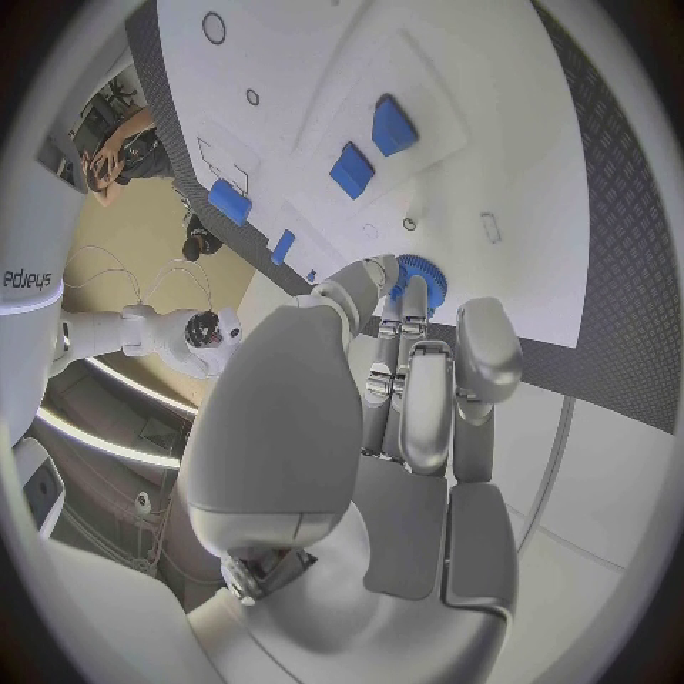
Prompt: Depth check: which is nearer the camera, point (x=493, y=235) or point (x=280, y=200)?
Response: point (x=493, y=235)

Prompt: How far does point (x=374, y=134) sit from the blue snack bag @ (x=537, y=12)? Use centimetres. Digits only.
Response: No blue snack bag in this image.

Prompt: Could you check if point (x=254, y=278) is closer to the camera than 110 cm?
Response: Nope.

